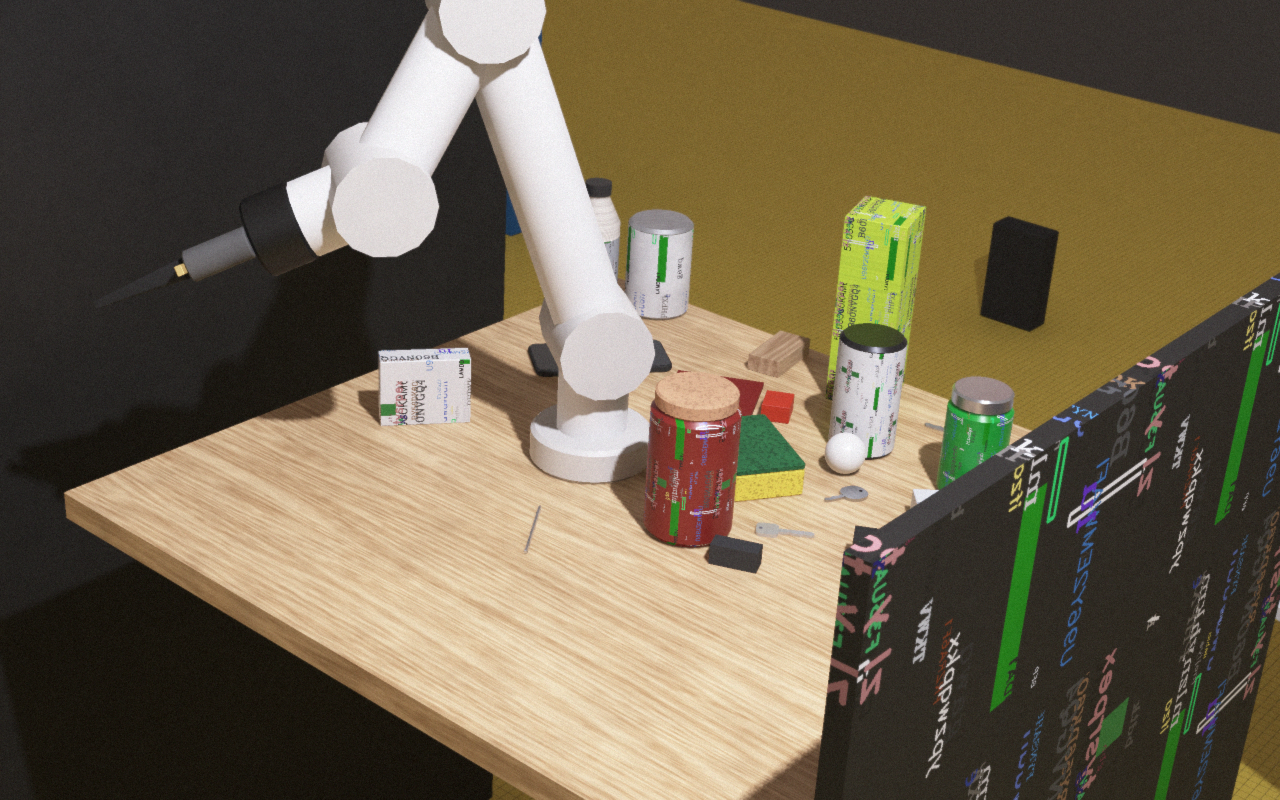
Q1. Tell me how far into the scene the sponge seen at 766,462 sits, measured from the camera.
1) 172 centimetres 2) 377 centimetres
A1. 1

Q2. Let me know the depth of the jar seen at 692,458.
1) 159 centimetres 2) 53 centimetres 3) 110 centimetres 4) 76 centimetres
A2. 1

Q3. Between the block seen at 778,406 and the spot at 695,255, which is at greater depth?
1) the spot at 695,255 2) the block seen at 778,406
A3. 1

Q4. Distance of the spot at 609,446 from the lens?
1) 119 centimetres 2) 173 centimetres
A4. 2

Q5. the can seen at 869,386 or the spot at 353,734 nearer to camera
1) the spot at 353,734 2) the can seen at 869,386
A5. 2

